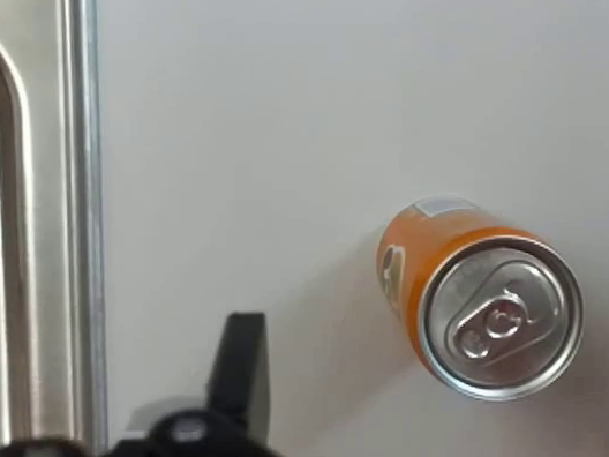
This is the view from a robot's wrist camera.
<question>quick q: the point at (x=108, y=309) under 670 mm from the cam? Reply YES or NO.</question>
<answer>YES</answer>
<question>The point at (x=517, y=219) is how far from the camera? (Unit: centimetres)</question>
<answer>It's roughly 36.1 cm from the lens.</answer>
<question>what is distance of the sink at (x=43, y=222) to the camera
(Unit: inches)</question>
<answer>Maybe 13.8 in.</answer>
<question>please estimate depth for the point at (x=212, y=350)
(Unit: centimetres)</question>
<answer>Roughly 36.5 cm.</answer>
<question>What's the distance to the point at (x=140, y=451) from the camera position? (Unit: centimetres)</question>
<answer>Somewhere near 11.6 cm.</answer>
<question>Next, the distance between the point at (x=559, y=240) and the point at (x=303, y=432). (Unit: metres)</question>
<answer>About 0.140 m.</answer>
